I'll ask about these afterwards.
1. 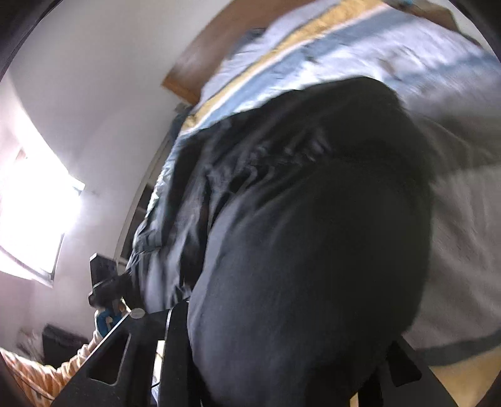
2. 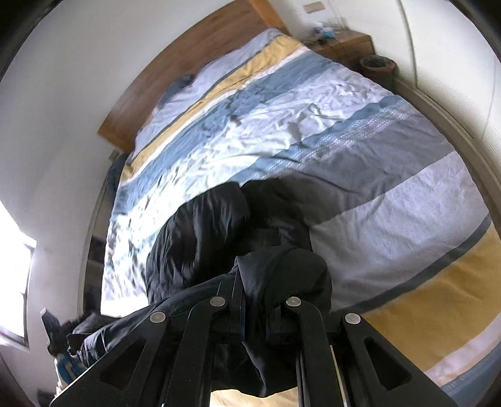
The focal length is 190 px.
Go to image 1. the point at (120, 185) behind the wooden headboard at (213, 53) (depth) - 1.1 ft.
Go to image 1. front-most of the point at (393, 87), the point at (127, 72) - The point at (393, 87).
